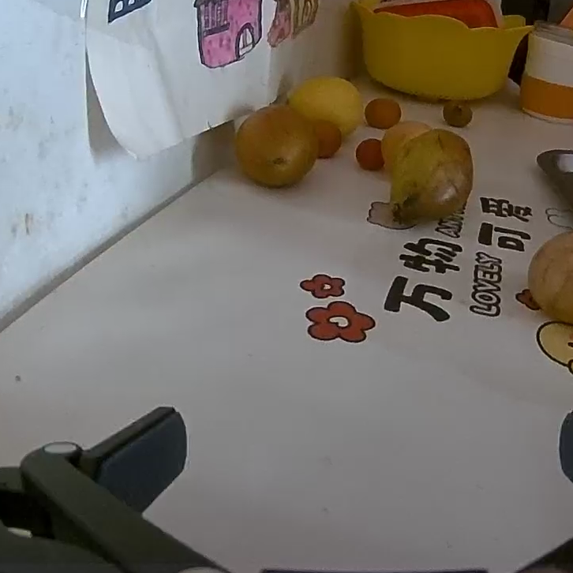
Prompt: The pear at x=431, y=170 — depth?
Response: About 345 mm

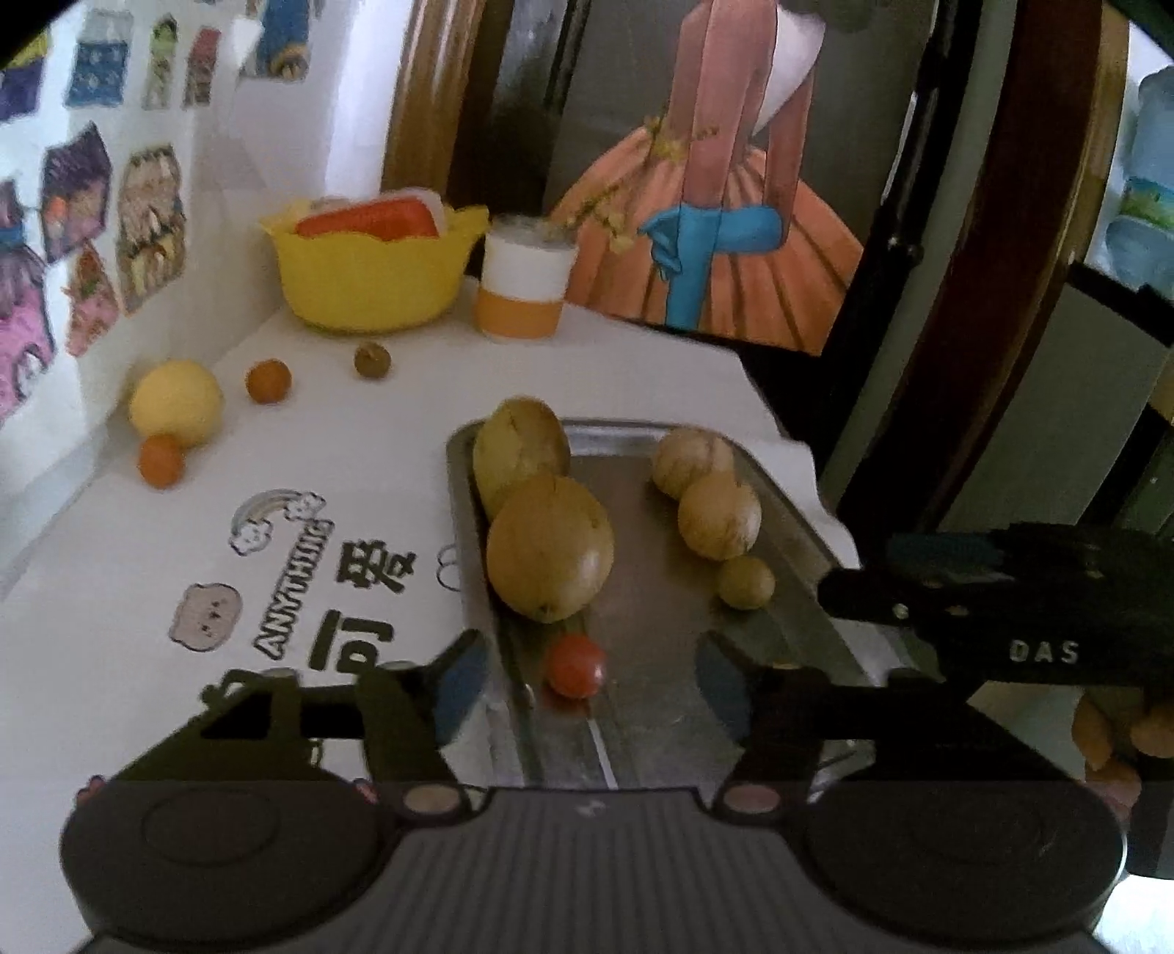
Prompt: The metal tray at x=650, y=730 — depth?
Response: About 207 mm

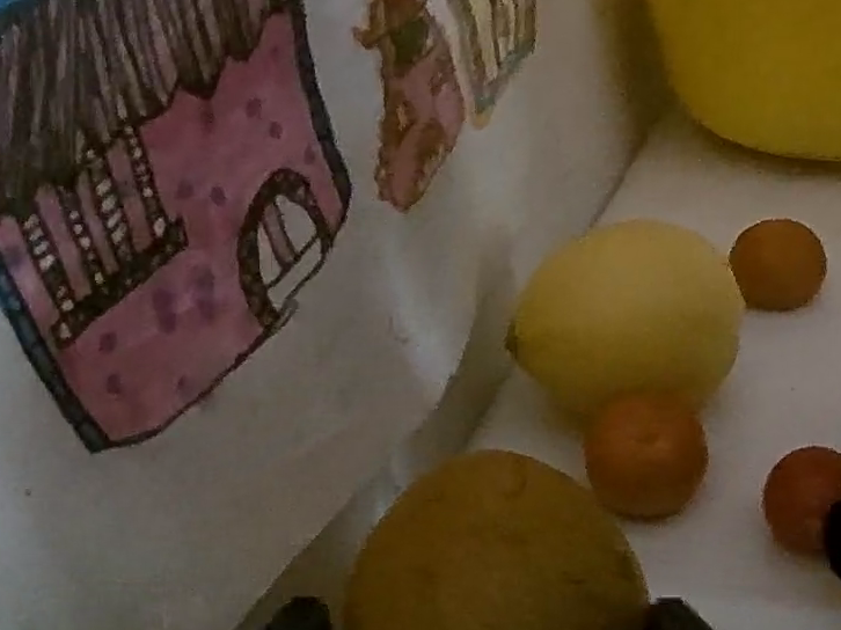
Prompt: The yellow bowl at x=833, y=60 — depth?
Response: About 305 mm

